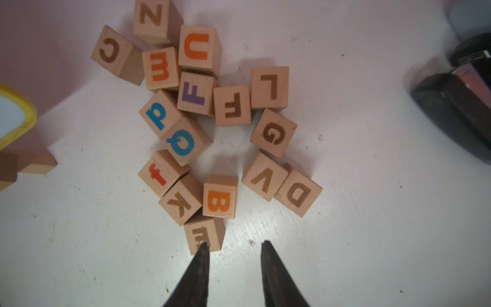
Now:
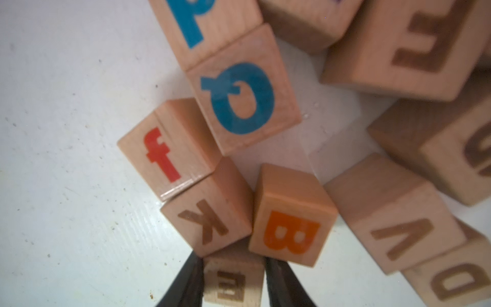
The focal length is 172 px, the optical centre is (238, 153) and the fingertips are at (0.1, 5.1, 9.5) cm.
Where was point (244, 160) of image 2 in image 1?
[199, 173]
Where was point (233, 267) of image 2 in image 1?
[199, 225]
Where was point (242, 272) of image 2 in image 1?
[203, 226]
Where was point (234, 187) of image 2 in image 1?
[192, 184]
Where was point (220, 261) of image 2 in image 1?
[191, 224]
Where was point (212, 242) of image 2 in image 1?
[184, 215]
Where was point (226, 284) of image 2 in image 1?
[198, 237]
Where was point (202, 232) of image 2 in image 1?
[179, 210]
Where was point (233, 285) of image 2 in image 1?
[202, 236]
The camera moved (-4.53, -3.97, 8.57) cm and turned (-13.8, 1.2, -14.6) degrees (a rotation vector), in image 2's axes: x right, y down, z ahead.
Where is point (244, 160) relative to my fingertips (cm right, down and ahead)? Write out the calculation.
Match in image 1: (199, 173)
Lens distortion: small
Without the rotation = (199, 173) rotated by (13.8, -1.2, 14.6) degrees = (196, 121)
Shift in x = 196 - 244 = -48 px
Pixels from centre = 196 - 238 = -42 px
Depth = (focal length · move right - pixels from centre · move ahead) / shift = (172 · (-4.53) - (-42) · 8.57) / (-48) = (-779.16 - (-359.94)) / (-48) = -419.22 / (-48) = 8.7 cm
Right of the camera = (x - centre x) · depth / focal length = (244 - 238) · 8.7 / 172 = 0.3 cm
Down from the camera = (y - centre y) · depth / focal length = (160 - 153) · 8.7 / 172 = 0.4 cm
From the fingertips = (right, down, depth) - fingertips = (0.3, 0.4, 8.7) - (0.1, 5.1, 9.5) = (0.2, -4.7, -0.8) cm
Is that point where the fingertips would close? no
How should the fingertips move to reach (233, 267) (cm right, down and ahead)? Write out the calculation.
Match in image 1: (199, 225)
Lens distortion: small
Without the rotation = (199, 225) rotated by (13.8, -1.2, 14.6) degrees = (187, 169)
Shift in y = 169 - 267 = -98 px
Pixels from centre = 169 - 153 = 16 px
Depth = (focal length · move down - pixels from centre · move ahead) / shift = (172 · (-3.97) - 16 · 8.57) / (-98) = (-682.84 - 137.12) / (-98) = -819.96 / (-98) = 8.4 cm
Right of the camera ≈ -0.2 cm
Down from the camera ≈ 5.2 cm
From the fingertips = (right, down, depth) - fingertips = (-0.2, 5.2, 8.4) - (0.1, 5.1, 9.5) = (-0.3, 0.1, -1.1) cm
Is that point where the fingertips would close? yes
